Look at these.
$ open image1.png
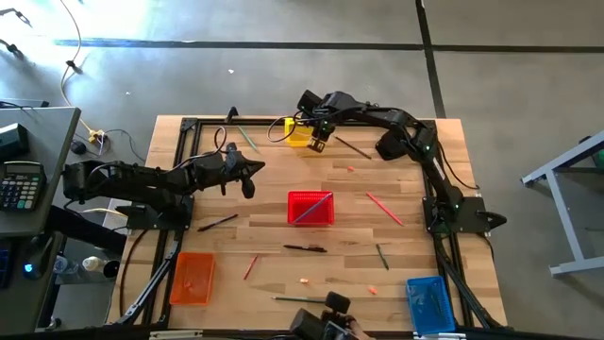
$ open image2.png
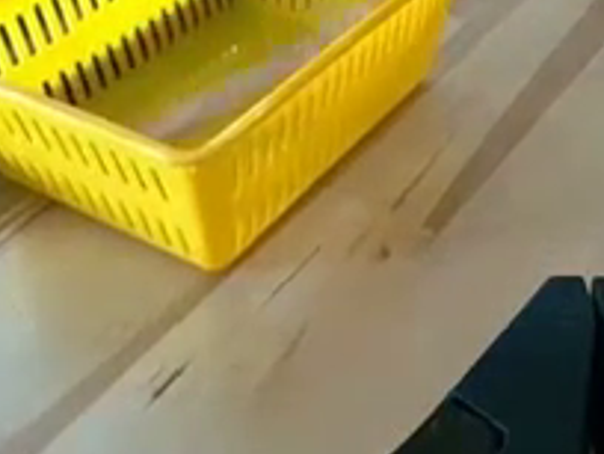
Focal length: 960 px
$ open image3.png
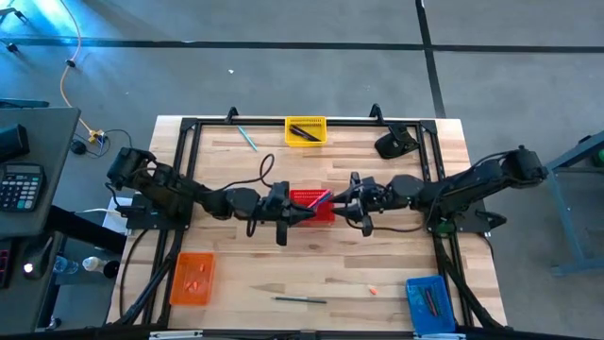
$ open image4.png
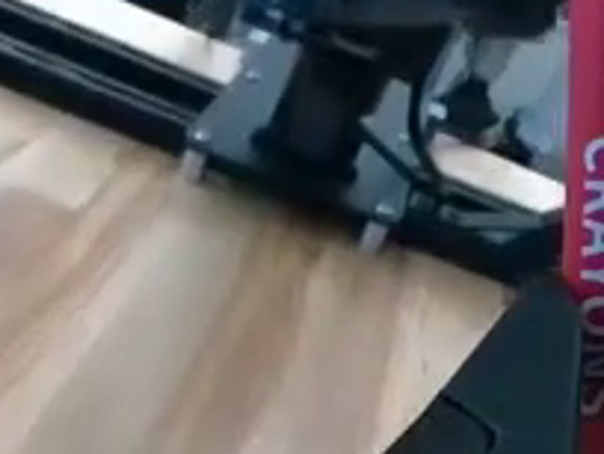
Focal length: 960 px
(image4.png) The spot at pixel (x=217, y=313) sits 0.458 metres from the camera.
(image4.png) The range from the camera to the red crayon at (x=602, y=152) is 0.092 metres.
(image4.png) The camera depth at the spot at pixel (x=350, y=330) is 0.477 metres.
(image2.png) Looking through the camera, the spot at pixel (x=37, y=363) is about 0.277 metres away.
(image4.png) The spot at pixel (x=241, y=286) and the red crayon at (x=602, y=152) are 0.395 metres apart.
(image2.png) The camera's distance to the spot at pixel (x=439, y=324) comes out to 0.274 metres.
